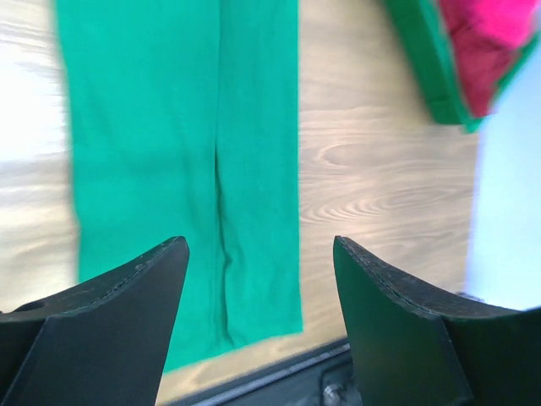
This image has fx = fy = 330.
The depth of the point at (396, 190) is 506 millimetres.
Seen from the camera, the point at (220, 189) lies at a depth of 351 millimetres.
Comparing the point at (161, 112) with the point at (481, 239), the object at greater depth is the point at (481, 239).
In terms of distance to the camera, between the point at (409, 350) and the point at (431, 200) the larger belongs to the point at (431, 200).
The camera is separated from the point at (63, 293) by 85 millimetres.
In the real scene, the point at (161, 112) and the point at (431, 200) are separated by 457 millimetres, point to point.
